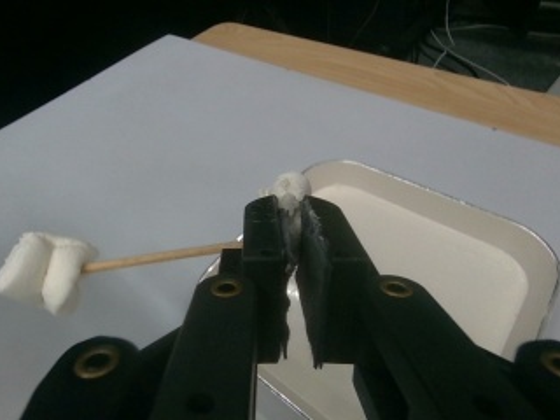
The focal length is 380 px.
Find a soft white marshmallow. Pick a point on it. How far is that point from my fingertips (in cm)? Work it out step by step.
Where the fingertips would meet: at (281, 232), depth: about 11.2 cm
Soft white marshmallow: at (39, 275), depth: about 10.5 cm
Forward = object depth - fingertip depth = 10.5 - 11.2 = -0.7 cm
Right of the fingertips: about -6.7 cm
Down from the fingertips: about 1.2 cm
Distance = sqrt(forward^2 + right^2 + down^2) = sqrt((-0.7)^2 + (-6.7)^2 + 1.2^2) = 6.8 cm
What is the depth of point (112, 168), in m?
0.326
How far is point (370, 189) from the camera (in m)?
0.256
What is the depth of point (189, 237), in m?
0.262
